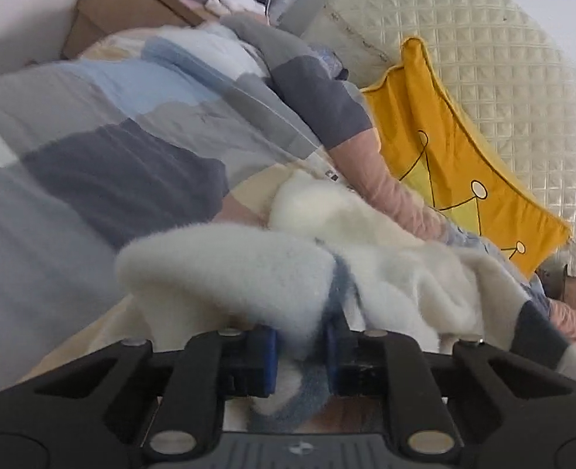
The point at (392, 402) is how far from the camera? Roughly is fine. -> 0.07 m.
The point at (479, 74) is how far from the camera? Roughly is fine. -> 0.99 m.
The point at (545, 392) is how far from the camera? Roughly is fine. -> 0.07 m.
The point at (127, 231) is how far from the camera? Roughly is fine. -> 0.38 m.
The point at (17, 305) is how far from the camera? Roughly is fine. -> 0.27 m.
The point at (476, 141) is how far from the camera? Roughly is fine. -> 0.97 m.
